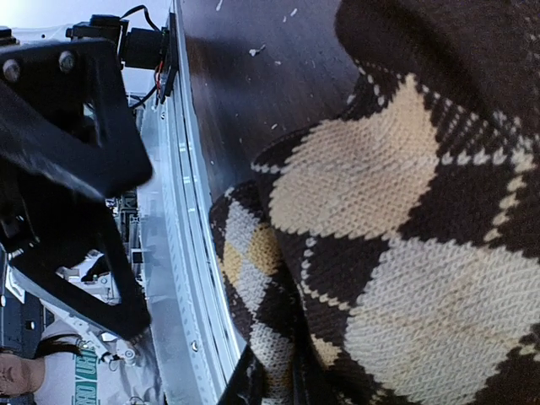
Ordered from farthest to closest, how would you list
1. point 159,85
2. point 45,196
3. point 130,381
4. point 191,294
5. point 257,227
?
point 130,381 > point 159,85 > point 191,294 > point 45,196 > point 257,227

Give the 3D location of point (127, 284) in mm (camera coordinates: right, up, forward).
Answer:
(-64, -37, 111)

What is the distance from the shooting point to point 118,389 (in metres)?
0.67

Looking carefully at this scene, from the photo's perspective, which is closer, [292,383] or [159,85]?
[292,383]

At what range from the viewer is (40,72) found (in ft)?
0.23

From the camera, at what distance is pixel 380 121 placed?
0.211ft

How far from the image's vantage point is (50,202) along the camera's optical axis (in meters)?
0.11

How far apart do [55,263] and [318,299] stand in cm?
12.4

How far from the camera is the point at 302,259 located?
7.2 cm

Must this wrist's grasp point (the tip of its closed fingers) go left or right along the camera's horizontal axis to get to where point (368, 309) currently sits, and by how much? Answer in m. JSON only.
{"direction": "right", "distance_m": 0.019}

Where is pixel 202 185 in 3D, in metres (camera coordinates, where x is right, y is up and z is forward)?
(-0.054, 0.012, 0.212)

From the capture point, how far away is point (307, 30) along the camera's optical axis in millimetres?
100

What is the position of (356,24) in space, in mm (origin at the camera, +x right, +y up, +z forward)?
(21, 45, 62)

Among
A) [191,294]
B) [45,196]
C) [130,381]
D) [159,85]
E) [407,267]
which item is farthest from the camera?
[130,381]

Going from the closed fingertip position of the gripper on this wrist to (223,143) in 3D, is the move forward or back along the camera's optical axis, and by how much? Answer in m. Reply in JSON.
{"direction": "forward", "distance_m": 0.081}

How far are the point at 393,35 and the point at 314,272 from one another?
61 mm

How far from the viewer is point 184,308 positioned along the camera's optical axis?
0.25 metres

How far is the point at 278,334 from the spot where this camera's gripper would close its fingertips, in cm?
2.0

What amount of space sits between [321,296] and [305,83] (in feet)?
0.25

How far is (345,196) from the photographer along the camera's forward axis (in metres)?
0.07

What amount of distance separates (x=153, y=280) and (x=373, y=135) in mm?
478

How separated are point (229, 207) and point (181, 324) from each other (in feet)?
0.73

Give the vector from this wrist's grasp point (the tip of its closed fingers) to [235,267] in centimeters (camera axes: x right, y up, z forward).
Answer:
(-1.4, 3.3, 0.1)

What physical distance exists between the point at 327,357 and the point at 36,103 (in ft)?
0.41

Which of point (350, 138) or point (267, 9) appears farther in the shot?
point (267, 9)

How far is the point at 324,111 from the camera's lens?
0.09 metres

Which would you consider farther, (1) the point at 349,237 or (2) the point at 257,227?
(2) the point at 257,227
